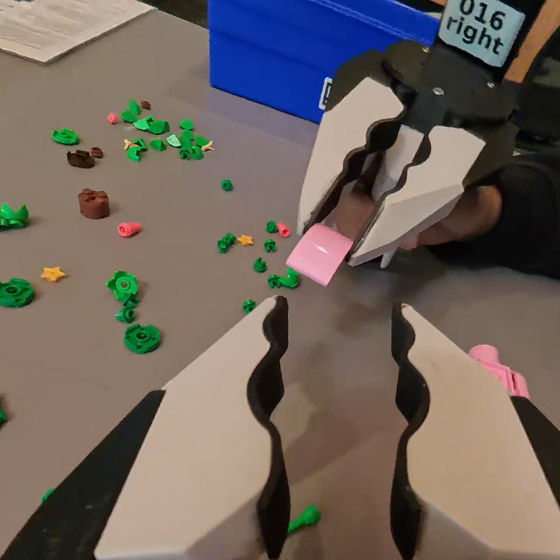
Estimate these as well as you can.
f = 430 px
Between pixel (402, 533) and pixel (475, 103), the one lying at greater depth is pixel (475, 103).
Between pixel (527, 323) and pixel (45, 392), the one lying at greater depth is pixel (527, 323).
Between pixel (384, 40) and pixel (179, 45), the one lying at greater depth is pixel (179, 45).
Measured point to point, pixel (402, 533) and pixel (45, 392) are 16.9 centimetres apart.
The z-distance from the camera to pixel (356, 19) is 42.2 centimetres.
